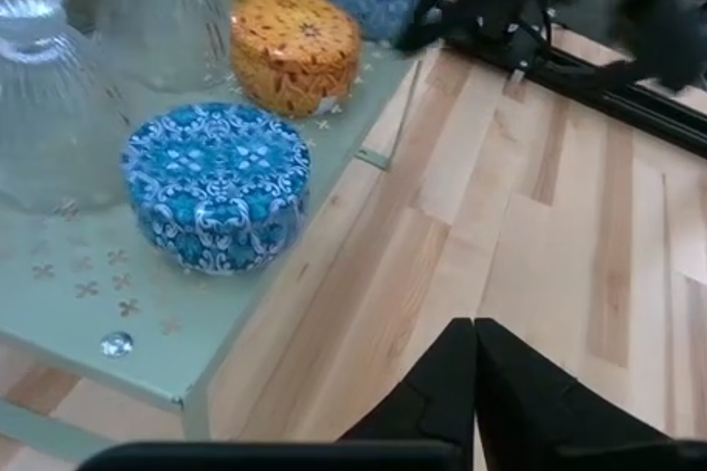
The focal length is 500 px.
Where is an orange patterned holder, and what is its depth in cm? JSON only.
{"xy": [293, 34], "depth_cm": 25.4}
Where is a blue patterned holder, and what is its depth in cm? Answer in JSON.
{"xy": [214, 157], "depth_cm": 18.6}
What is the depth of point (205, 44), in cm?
24.8
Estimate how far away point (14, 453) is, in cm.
26.8
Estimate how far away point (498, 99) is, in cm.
61.6
